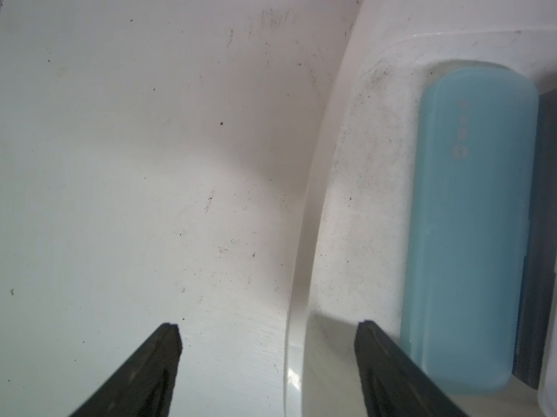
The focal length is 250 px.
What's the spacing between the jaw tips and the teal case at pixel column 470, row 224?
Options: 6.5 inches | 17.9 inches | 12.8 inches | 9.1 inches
6.5 inches
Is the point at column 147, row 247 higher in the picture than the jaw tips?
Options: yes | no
yes
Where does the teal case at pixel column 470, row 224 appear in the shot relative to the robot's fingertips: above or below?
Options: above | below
above
